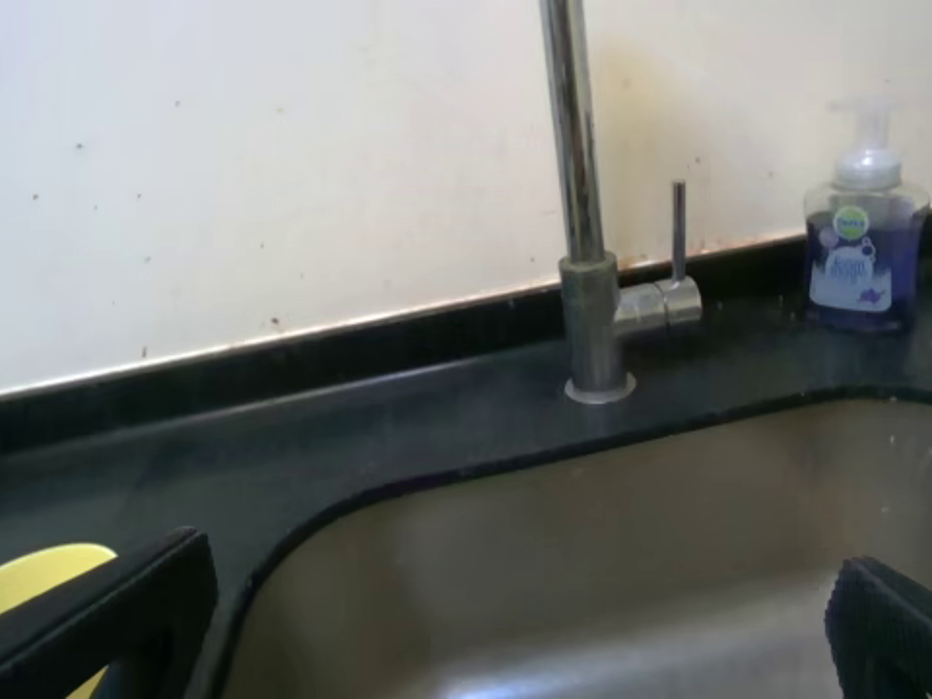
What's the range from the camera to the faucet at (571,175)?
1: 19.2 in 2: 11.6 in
2: 11.6 in
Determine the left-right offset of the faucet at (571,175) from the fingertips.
0.3 in right
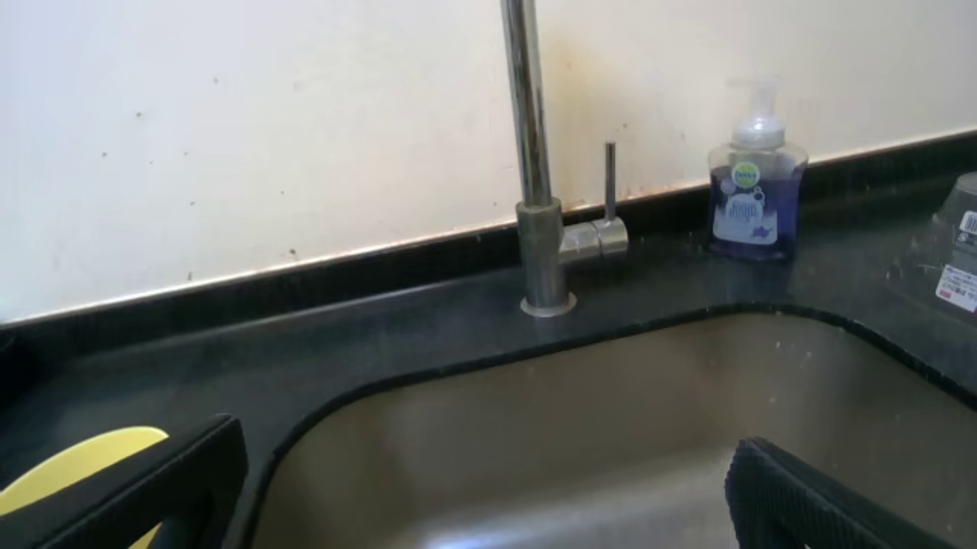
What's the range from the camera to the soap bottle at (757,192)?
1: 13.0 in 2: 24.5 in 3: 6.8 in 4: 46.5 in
1: 13.0 in
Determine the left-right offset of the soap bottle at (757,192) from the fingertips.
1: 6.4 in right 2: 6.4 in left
1: 6.4 in right
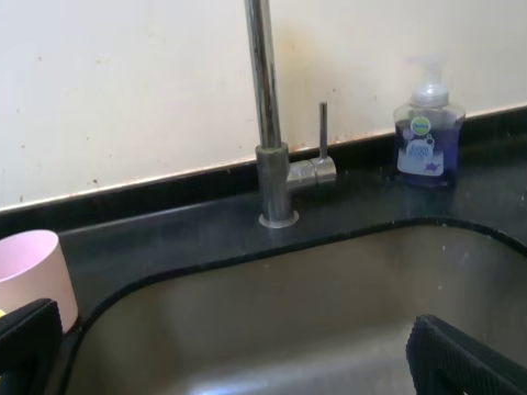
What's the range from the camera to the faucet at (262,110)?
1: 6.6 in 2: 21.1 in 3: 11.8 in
3: 11.8 in
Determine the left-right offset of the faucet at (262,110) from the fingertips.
0.3 in right
